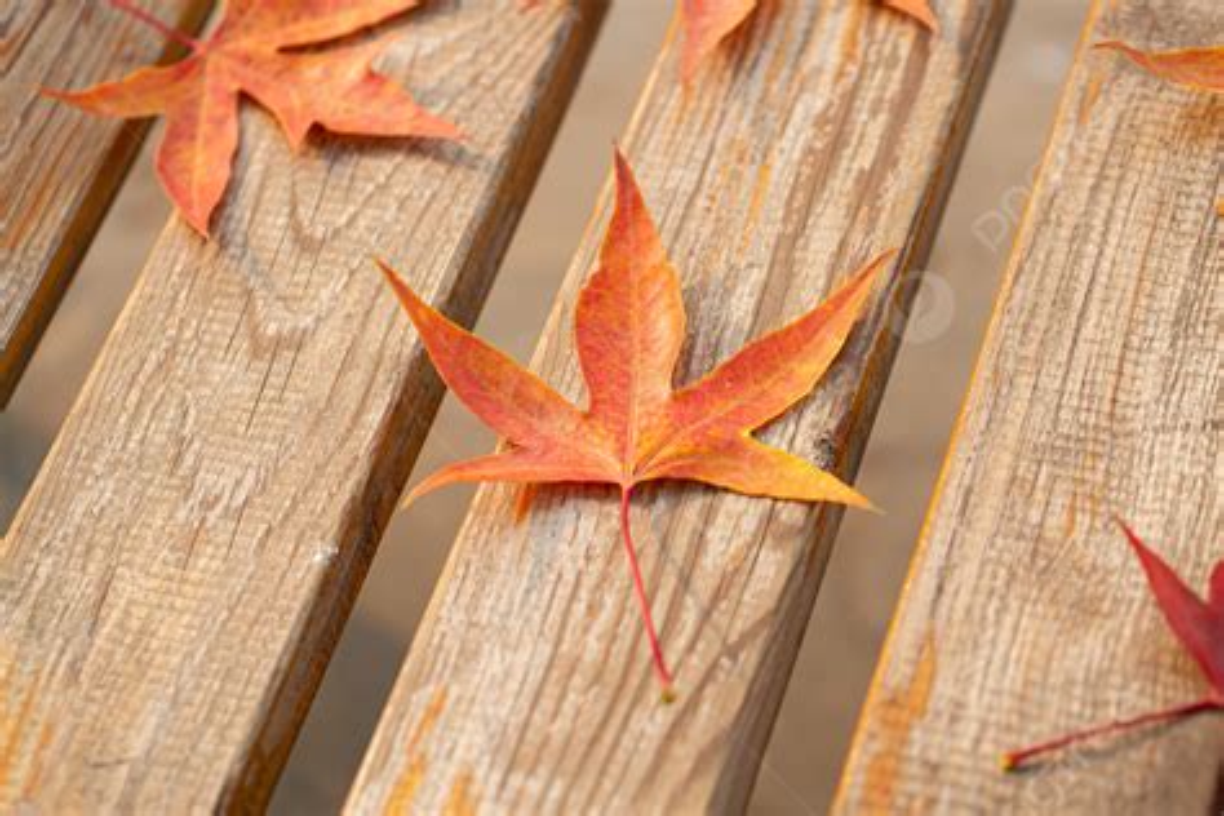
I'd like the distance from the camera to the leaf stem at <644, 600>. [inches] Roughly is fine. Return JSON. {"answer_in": 17}
